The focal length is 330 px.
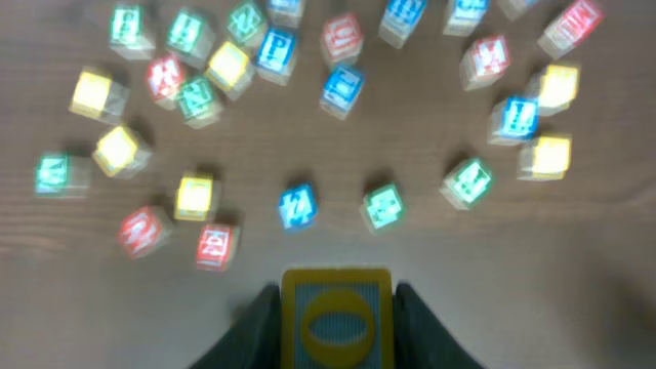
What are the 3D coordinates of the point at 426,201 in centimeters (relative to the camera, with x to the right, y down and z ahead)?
(10.0, 1.7, 34.4)

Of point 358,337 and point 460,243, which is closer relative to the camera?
point 358,337

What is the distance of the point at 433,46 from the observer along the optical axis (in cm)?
35.0

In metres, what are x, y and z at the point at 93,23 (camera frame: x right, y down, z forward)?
(-0.256, -0.175, 0.355)

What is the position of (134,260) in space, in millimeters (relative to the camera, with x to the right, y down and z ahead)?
(-204, 79, 345)

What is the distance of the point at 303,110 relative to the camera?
0.349 m

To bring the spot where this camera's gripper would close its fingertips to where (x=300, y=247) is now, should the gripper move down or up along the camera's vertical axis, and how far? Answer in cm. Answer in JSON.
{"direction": "down", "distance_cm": 3.0}

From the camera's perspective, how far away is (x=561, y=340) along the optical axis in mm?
336

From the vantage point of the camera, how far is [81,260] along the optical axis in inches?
13.59

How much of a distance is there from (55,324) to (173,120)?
0.245 metres

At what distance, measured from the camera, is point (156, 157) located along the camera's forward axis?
1.142ft

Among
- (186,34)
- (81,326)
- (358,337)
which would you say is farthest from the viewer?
(81,326)

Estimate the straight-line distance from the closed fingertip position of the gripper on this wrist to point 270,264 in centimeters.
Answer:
26.0

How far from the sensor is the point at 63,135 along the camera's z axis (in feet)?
1.150

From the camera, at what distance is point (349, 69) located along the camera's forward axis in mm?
318

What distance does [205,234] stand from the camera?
31.4cm

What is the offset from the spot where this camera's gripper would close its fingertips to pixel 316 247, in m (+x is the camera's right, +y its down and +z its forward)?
(-0.014, 0.030, 0.248)

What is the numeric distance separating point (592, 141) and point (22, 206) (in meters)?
0.604

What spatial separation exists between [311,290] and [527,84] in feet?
1.182

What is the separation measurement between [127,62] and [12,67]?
0.124m

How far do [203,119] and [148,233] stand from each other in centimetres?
12.6

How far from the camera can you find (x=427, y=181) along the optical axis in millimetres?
345

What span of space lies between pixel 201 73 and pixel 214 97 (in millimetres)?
47

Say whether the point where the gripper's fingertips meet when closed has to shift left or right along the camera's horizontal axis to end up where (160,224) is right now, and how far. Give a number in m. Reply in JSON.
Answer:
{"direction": "left", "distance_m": 0.163}

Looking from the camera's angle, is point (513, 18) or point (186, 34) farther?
point (513, 18)

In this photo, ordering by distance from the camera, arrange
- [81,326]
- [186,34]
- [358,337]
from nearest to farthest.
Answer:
1. [358,337]
2. [186,34]
3. [81,326]

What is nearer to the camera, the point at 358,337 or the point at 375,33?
the point at 358,337
